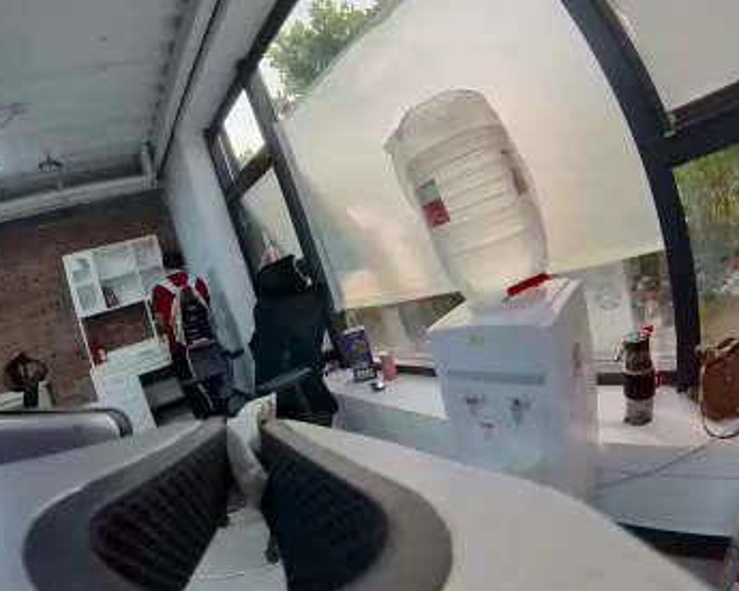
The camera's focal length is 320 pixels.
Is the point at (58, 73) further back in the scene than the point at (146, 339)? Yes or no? no
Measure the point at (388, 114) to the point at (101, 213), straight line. roughly 3.02 meters
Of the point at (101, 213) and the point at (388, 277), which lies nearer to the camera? the point at (388, 277)
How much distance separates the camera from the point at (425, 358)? roughly 1.71 meters
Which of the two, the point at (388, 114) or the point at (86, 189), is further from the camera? the point at (86, 189)
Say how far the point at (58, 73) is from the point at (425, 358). roughly 2.83 meters
